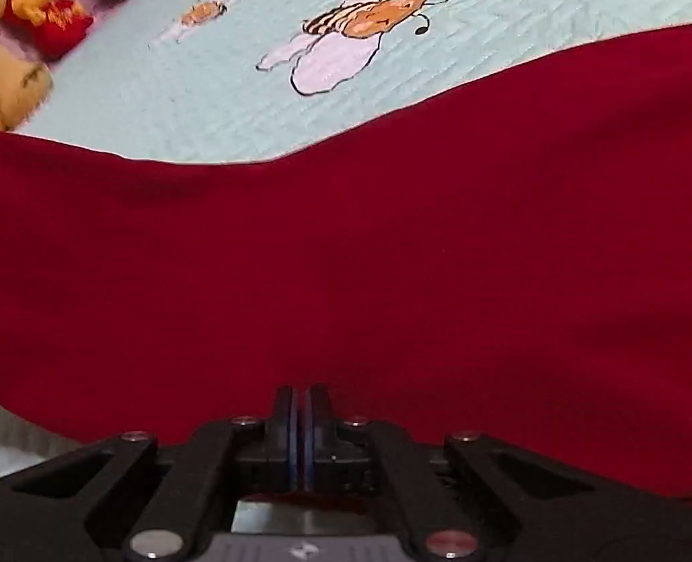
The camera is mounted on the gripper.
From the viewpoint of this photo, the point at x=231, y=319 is 19.7 centimetres away.
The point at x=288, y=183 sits 23.5 centimetres from the camera.
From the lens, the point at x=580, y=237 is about 14.0 centimetres away.
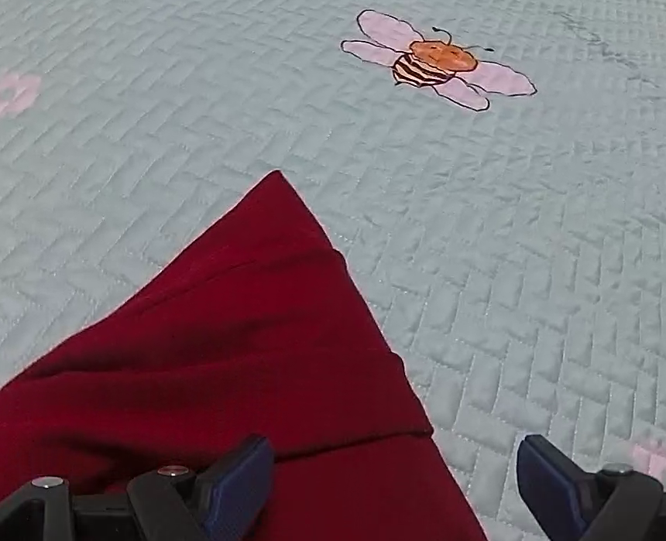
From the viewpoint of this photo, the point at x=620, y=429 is 25.8 centimetres away.
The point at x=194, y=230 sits 28.4 centimetres from the camera.
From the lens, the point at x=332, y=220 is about 30.4 centimetres away.
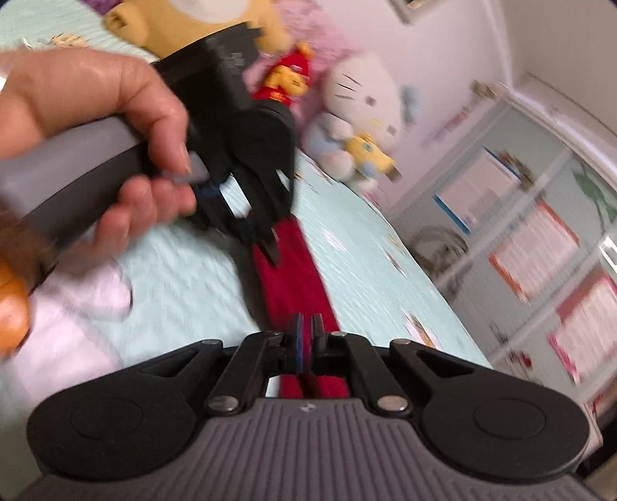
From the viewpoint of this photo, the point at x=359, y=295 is 40.6 centimetres away.
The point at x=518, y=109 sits 177.1 centimetres from the camera.
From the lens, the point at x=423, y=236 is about 216.0 centimetres away.
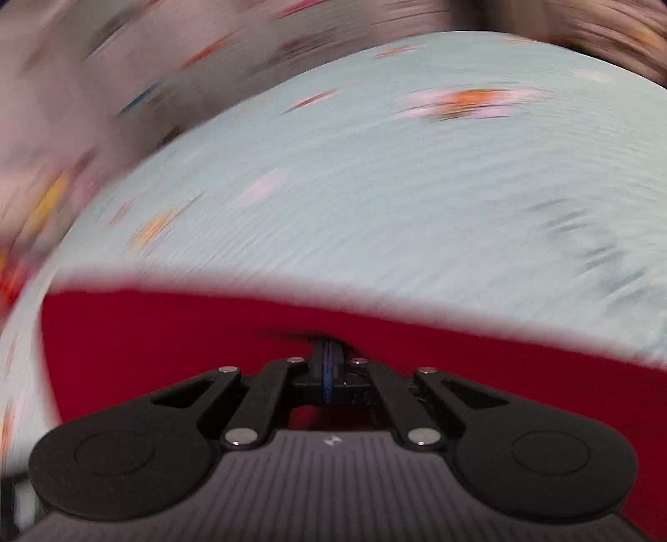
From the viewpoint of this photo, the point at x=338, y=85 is 59.2 centimetres away.
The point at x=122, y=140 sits 187.6 centimetres from the camera.
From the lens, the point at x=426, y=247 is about 18.4 centimetres away.
